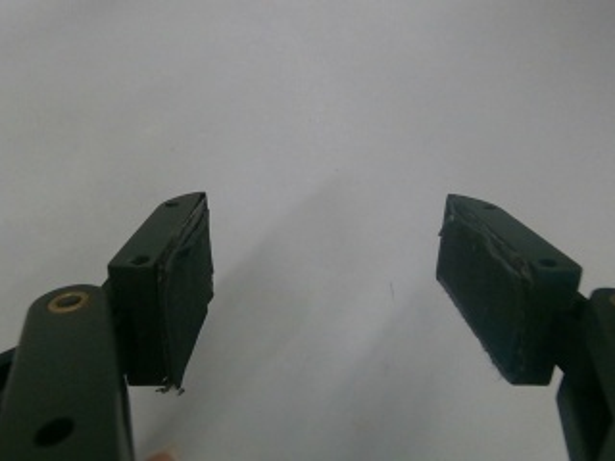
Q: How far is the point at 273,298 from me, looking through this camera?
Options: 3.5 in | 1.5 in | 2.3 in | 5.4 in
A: 5.4 in
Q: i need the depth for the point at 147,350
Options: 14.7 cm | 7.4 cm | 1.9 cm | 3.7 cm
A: 7.4 cm
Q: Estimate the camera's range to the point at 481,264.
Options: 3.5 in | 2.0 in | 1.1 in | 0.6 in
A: 3.5 in
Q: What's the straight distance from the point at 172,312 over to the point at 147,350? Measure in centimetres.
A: 0.8 cm
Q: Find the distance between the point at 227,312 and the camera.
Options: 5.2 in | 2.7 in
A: 5.2 in
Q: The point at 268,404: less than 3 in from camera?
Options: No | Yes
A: No
